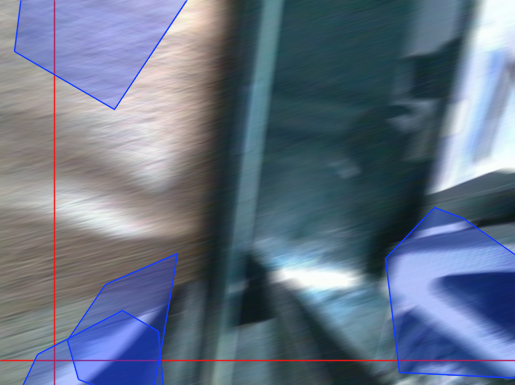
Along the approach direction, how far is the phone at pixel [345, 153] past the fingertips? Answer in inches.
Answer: approximately 1.2 inches
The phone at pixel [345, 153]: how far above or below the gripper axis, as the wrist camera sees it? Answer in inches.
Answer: 1.2 inches up
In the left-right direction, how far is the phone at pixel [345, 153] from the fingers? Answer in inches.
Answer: 1.4 inches to the right
